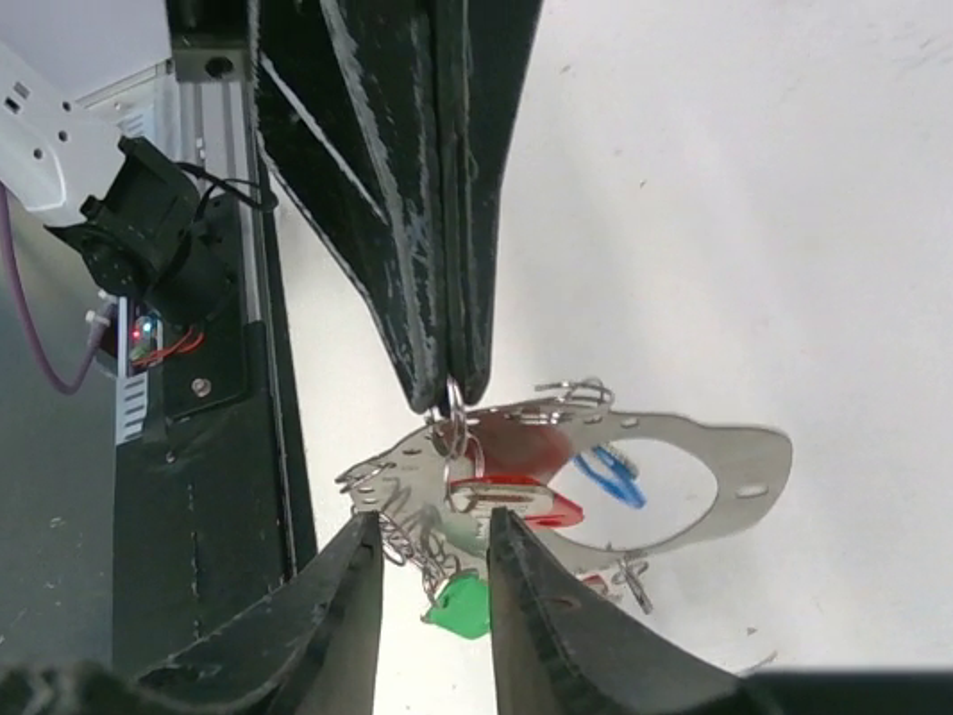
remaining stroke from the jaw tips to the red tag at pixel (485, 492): 17 mm
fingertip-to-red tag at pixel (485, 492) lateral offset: right 11 mm
